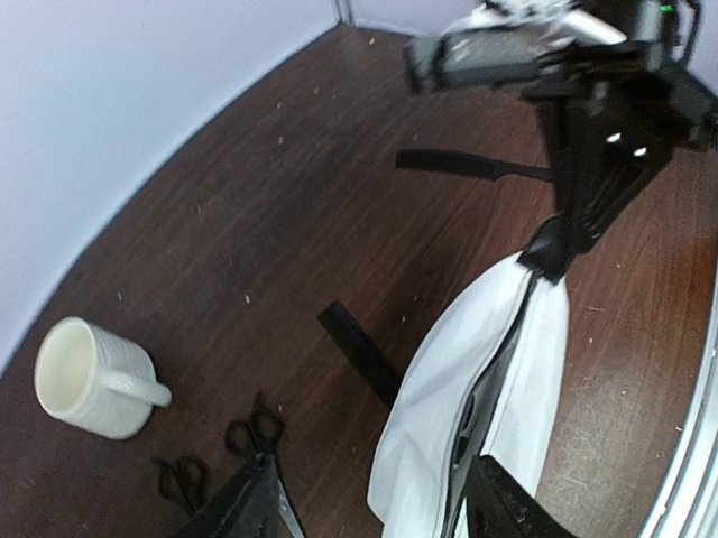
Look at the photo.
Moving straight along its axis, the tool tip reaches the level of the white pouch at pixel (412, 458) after 59 mm.
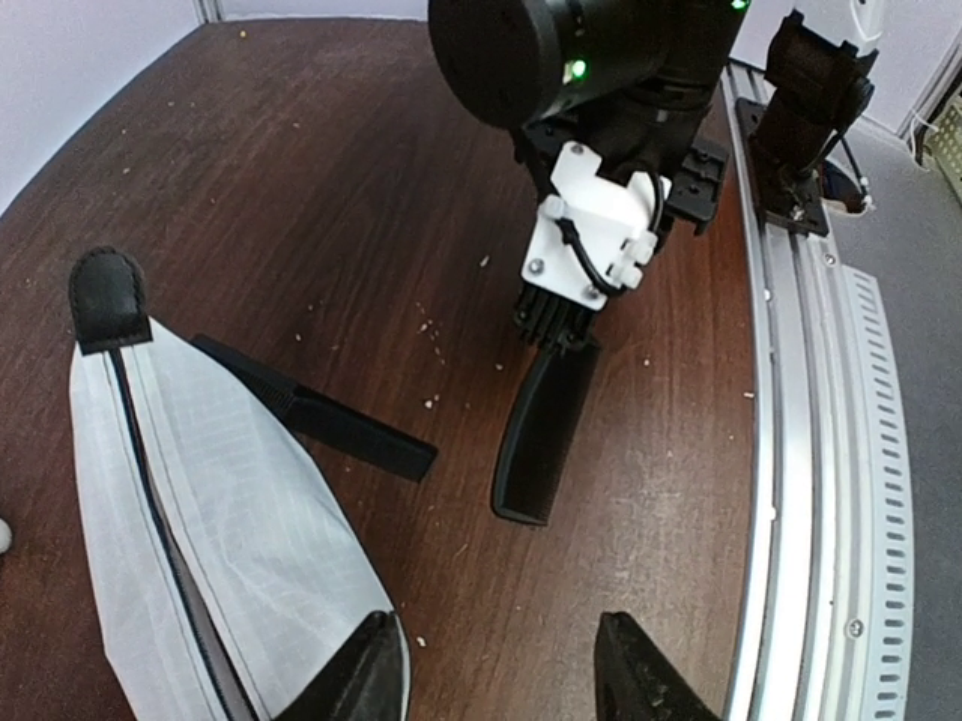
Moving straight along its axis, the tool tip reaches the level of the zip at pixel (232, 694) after 8 mm.
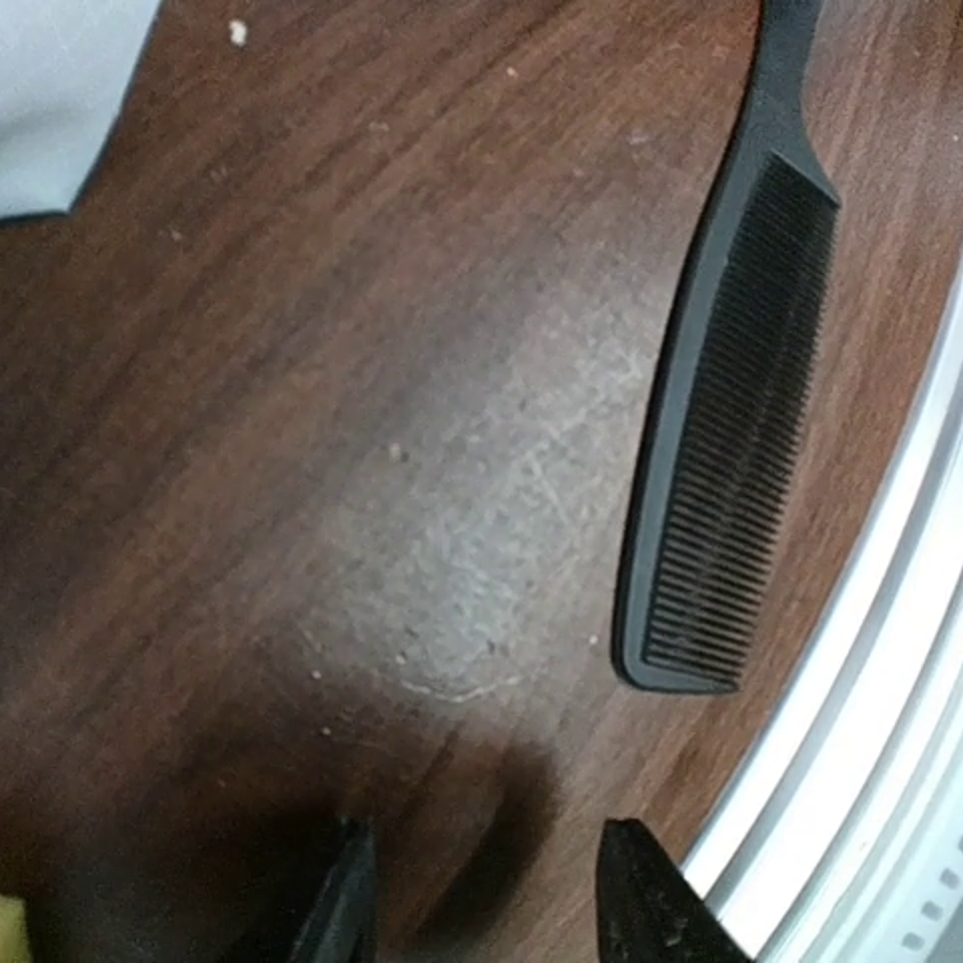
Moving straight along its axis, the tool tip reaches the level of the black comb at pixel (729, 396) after 53 mm.
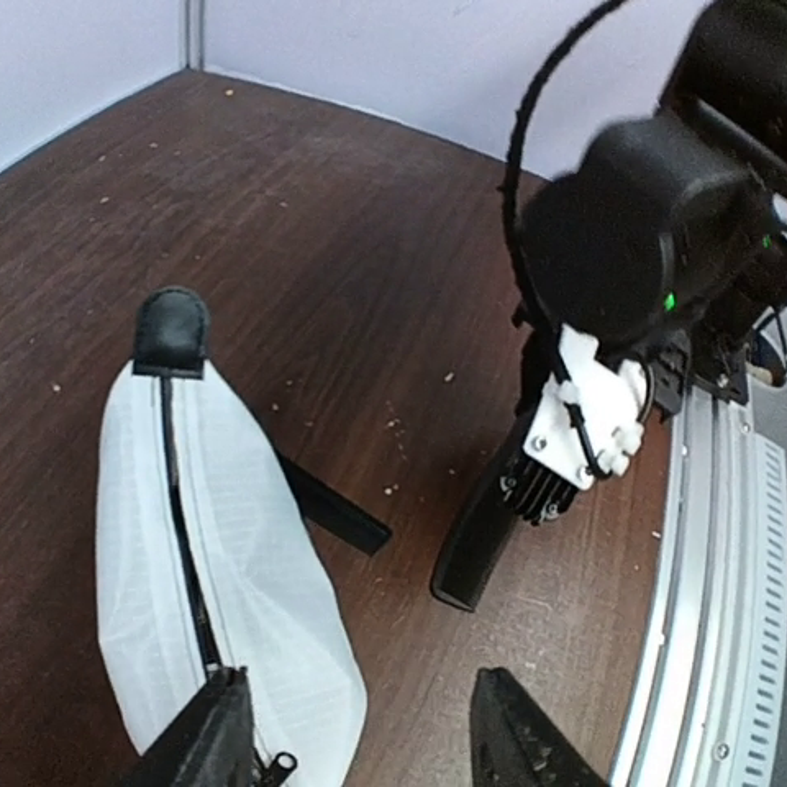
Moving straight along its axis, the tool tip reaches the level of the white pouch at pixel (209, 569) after 95 mm.
